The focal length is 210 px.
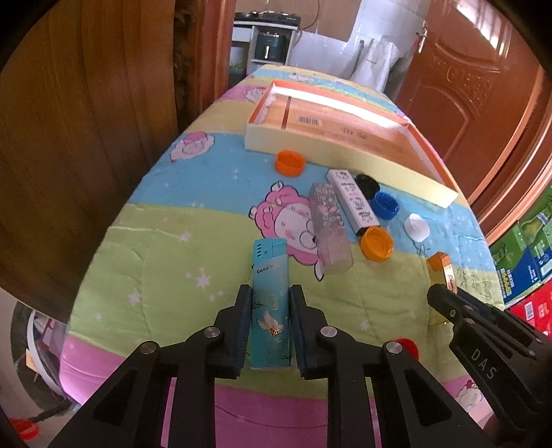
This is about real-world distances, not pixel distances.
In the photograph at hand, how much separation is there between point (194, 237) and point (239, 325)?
0.287 feet

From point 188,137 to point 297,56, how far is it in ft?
6.94

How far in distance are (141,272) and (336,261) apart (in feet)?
0.45

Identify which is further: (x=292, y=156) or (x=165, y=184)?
(x=292, y=156)

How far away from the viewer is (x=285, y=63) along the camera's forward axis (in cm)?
137.7

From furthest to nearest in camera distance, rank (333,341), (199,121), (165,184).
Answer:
(199,121) → (165,184) → (333,341)

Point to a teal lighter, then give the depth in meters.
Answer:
(270, 303), 0.114 meters

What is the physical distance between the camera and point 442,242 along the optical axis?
194mm

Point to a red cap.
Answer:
(409, 346)

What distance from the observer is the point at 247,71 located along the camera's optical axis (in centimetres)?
143.9

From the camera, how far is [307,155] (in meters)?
0.22

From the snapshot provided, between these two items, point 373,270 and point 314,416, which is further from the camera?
point 373,270

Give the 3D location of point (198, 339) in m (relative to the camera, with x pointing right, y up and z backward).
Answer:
(-0.028, -0.040, -0.072)

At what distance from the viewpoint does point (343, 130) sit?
290mm

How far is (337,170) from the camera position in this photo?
0.694 ft

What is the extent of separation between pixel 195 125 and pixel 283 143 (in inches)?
5.29

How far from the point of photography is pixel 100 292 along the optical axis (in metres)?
0.11

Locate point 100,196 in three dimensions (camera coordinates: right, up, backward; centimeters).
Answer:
(-16.4, 3.8, -15.1)

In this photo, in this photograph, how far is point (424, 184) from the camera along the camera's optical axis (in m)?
0.22
